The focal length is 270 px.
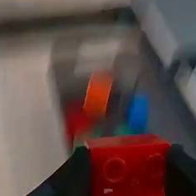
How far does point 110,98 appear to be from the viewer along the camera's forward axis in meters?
0.381

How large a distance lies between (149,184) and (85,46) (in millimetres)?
285

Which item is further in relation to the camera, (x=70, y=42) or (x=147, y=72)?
(x=147, y=72)

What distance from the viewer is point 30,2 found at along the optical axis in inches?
18.98

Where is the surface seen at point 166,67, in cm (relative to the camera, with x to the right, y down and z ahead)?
(10.6, -4.8, 41.5)

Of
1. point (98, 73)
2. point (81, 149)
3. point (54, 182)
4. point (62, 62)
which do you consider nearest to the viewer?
point (54, 182)

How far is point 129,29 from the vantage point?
461 mm

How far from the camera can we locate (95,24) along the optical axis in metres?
0.469

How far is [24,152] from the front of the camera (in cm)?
33.3

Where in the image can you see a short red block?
(129, 179)

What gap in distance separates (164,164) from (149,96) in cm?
29.4

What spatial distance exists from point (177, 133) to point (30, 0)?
34.1 centimetres

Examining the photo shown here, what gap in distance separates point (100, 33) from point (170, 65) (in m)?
0.120

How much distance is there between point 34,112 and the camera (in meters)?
0.367

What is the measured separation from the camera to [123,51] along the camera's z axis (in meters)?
0.385

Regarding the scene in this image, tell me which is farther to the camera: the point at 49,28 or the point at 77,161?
the point at 49,28

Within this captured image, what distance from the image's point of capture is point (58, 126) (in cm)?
35.9

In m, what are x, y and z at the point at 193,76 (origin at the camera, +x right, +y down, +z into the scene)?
(0.153, -0.035, 0.427)
